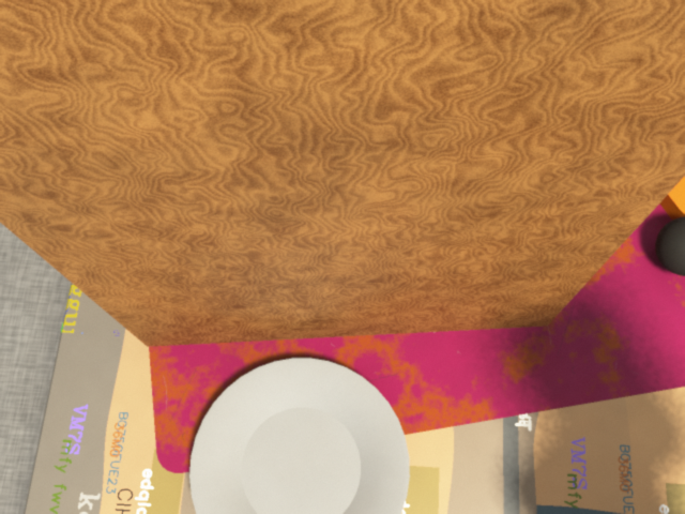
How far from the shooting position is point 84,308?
54.0 centimetres

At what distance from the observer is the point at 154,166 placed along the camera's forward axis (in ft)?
0.896

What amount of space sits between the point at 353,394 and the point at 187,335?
121 mm

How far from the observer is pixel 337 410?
0.503m

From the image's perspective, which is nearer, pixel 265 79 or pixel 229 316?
pixel 265 79

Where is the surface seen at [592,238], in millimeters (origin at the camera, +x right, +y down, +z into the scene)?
(125, -9, 365)

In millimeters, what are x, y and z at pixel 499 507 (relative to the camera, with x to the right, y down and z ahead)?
(104, 166, 485)

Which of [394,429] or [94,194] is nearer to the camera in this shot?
[94,194]

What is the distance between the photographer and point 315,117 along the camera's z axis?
9.68 inches

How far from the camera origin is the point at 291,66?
219mm

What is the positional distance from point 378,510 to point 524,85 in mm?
327

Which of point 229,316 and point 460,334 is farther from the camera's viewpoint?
point 460,334

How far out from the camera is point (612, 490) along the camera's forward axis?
0.487 m

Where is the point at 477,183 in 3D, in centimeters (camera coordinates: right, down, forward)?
(5.6, -3.0, 30.0)

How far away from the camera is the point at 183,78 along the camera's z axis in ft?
0.727

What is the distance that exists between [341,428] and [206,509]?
0.103 metres

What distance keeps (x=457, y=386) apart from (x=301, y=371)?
0.110 metres

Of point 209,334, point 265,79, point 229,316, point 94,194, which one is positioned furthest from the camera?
point 209,334

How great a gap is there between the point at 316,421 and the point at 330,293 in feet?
0.384

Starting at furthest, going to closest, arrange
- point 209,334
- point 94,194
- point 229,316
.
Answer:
1. point 209,334
2. point 229,316
3. point 94,194

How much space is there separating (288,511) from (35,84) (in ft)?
1.140

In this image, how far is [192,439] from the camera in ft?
1.657

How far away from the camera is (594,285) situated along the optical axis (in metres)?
0.537
